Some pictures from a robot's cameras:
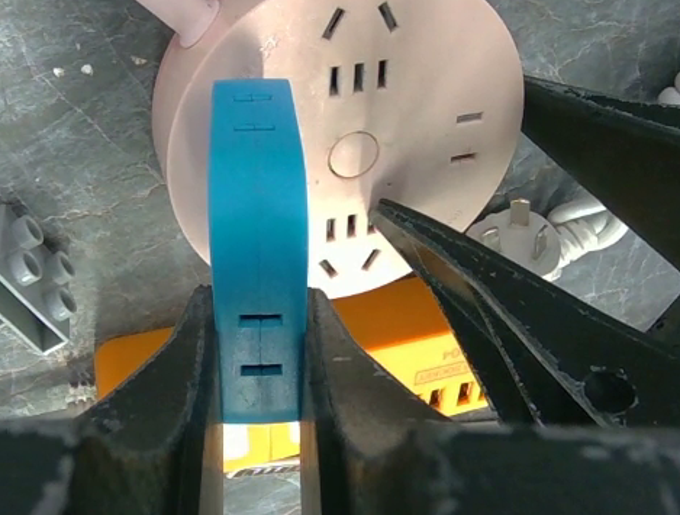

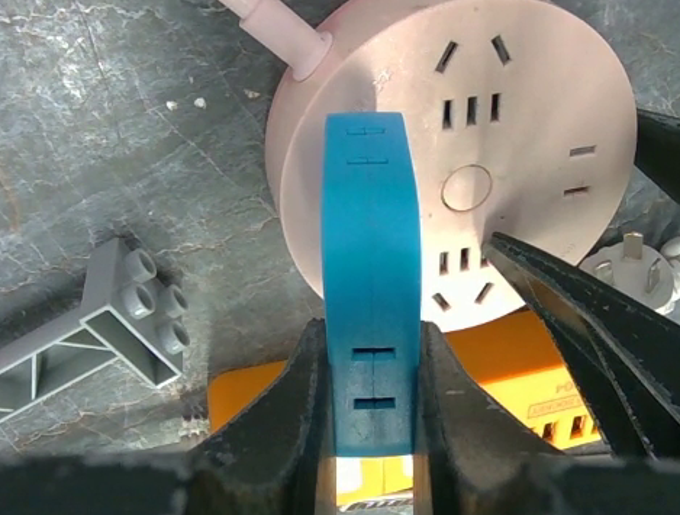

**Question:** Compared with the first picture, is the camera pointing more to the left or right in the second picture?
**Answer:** left

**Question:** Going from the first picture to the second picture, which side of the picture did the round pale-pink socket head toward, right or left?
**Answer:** right

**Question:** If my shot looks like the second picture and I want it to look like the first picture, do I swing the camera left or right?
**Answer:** right

